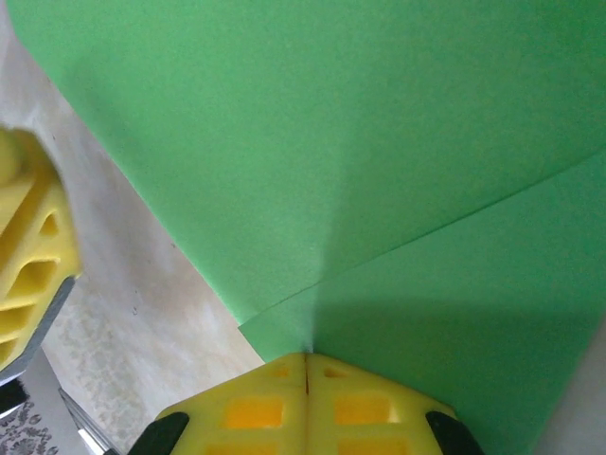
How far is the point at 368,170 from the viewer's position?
63 millimetres

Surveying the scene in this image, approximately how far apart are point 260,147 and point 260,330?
0.05m

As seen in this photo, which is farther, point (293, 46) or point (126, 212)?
point (126, 212)

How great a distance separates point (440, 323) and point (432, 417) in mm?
16

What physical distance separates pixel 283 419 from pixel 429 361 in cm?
2.9

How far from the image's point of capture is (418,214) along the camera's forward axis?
0.06 metres

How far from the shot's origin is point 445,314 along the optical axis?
0.06 metres

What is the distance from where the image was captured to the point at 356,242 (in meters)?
0.07

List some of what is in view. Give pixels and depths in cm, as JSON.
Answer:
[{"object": "sheet", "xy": [331, 141], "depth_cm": 6.5}]

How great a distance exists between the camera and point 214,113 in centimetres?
8.2

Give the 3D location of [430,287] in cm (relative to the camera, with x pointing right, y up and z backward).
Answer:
(2.2, -1.0, -6.4)

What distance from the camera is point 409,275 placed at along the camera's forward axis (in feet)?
0.21

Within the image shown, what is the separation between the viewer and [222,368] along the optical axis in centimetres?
13.1

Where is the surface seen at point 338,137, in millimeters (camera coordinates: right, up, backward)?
(6, 16, -64)

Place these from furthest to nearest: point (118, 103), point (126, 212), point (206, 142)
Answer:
point (126, 212) → point (118, 103) → point (206, 142)

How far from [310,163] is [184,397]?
0.15m

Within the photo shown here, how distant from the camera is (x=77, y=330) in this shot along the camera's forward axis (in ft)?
0.95

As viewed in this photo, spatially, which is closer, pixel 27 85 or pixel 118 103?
pixel 118 103
